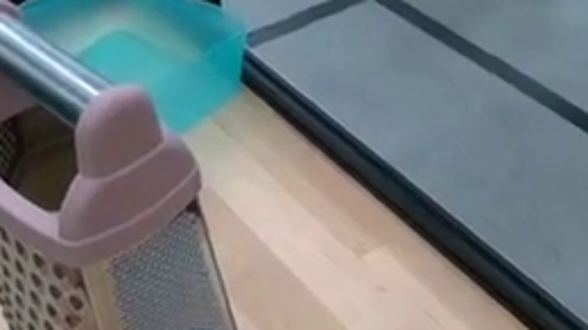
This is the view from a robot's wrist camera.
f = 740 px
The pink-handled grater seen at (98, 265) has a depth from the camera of 309mm.
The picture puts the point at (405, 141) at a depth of 1971mm.
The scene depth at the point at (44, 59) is 309mm.
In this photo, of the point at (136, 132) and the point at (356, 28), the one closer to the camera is the point at (136, 132).
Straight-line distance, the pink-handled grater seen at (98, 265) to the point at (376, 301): 250mm.
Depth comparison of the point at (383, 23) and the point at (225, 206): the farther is the point at (383, 23).
